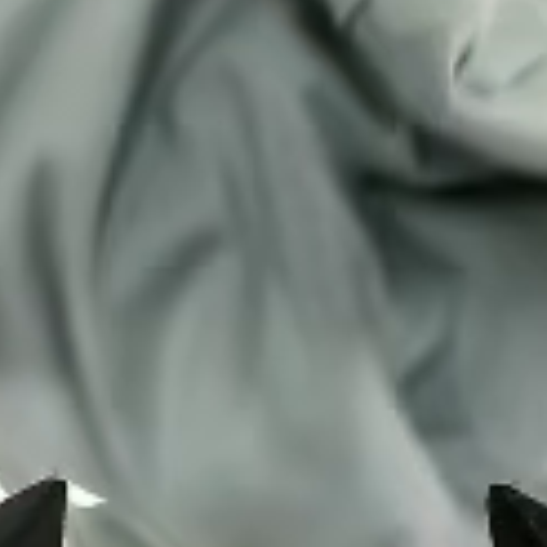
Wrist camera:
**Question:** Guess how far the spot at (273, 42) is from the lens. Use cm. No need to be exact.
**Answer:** 24 centimeters.

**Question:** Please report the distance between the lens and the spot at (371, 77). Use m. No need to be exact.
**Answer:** 0.26 meters.

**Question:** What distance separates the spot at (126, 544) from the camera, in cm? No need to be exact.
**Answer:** 26 centimeters.

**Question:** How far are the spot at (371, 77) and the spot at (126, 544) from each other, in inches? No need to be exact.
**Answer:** 5 inches.

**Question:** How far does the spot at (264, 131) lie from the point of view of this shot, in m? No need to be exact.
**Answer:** 0.25 meters.

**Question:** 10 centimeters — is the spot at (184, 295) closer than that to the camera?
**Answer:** No.

